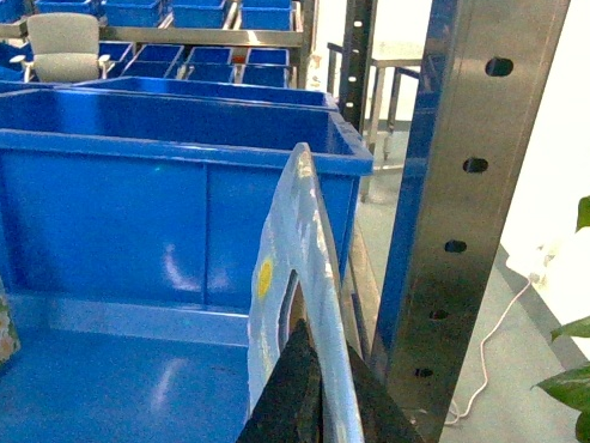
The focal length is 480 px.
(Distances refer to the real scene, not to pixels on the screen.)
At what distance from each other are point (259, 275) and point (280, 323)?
4.6cm

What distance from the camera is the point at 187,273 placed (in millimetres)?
437

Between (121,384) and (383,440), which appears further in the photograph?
(121,384)

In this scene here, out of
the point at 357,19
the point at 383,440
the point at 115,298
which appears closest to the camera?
the point at 383,440

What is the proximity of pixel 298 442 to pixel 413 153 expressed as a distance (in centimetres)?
23.8

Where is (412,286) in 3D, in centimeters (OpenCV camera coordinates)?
(7.1, 4.0, 29.7)

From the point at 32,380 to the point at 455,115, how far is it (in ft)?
1.24

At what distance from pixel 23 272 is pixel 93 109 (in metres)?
0.38

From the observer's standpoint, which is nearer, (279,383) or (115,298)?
(279,383)

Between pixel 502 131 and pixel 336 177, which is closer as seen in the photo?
pixel 502 131

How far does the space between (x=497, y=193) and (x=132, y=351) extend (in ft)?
1.11

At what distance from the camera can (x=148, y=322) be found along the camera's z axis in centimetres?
44.7

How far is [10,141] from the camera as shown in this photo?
0.39 m

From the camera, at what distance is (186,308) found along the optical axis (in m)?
0.44

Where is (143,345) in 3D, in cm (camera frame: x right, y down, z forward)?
(-14.2, 11.6, 44.3)

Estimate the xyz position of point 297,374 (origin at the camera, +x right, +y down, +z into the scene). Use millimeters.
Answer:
(0, 25, 79)

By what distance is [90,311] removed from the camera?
44.6cm

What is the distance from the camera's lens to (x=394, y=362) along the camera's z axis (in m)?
0.33

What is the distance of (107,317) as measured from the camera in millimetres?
448

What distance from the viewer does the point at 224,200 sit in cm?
40.9

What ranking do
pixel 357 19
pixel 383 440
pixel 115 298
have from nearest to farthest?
pixel 383 440, pixel 115 298, pixel 357 19

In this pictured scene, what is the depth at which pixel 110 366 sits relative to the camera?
1.351 ft

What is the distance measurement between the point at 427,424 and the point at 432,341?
0.08m
